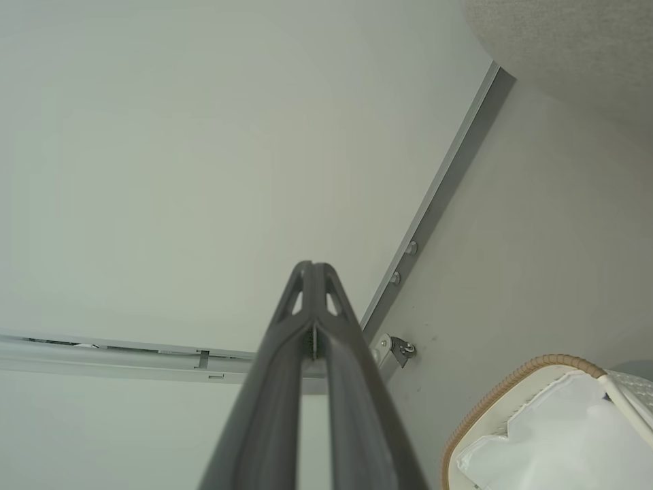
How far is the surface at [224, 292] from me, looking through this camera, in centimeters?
78.6 cm.
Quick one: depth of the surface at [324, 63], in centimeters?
55.9 cm.
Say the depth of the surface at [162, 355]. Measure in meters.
0.811 m.
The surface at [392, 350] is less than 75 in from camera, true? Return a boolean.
True
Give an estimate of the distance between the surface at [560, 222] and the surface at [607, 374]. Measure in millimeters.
282 mm.
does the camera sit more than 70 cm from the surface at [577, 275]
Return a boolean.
False
